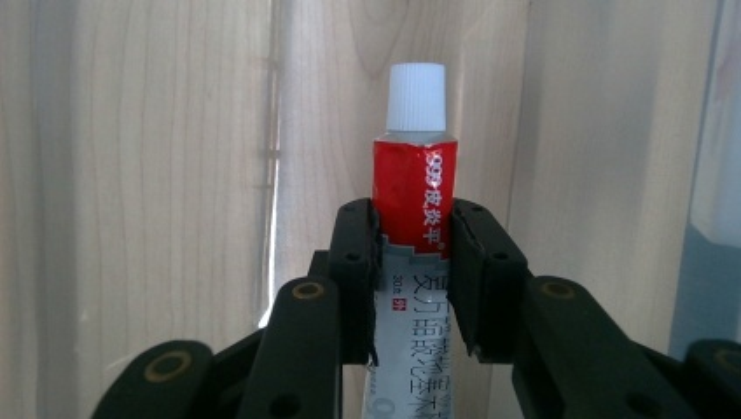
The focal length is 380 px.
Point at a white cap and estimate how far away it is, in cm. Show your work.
Position in the image: (418, 77)
Edges: (415, 63), (415, 130)
Apparent size = 130 - 63 = 67 px
Physical size: about 1.6 cm
Depth = focal length * physical size / apparent size = 380 * 1.6 / 67 = 9.1 cm
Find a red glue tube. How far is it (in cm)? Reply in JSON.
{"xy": [409, 379], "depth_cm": 10.0}
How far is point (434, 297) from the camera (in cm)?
9.8
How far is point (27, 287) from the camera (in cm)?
14.1
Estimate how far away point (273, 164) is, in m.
0.142
